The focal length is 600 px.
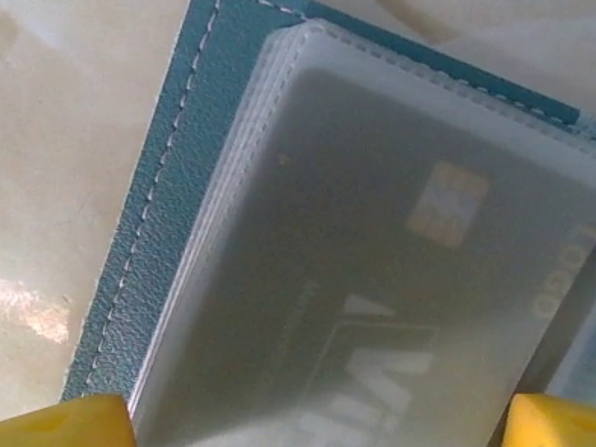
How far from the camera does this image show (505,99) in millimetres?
89

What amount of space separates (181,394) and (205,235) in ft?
0.08

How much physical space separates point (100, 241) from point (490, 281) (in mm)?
61

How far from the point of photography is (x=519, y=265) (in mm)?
86

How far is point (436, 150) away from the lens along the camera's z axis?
3.22 inches

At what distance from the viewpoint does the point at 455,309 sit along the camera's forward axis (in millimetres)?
88

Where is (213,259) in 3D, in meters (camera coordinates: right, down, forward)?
(-0.012, 0.005, 0.087)

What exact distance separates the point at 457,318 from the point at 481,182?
0.82 inches

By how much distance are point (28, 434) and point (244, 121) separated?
51 mm

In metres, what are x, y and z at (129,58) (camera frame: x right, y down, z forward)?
(-0.026, -0.025, 0.092)

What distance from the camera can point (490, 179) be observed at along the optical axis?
0.271 ft

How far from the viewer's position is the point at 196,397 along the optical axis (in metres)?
0.09

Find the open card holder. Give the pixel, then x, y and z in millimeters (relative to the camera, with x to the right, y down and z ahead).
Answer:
[158, 208], at (-22, -2, 94)

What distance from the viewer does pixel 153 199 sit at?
0.309 feet

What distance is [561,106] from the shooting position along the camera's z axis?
0.09 m
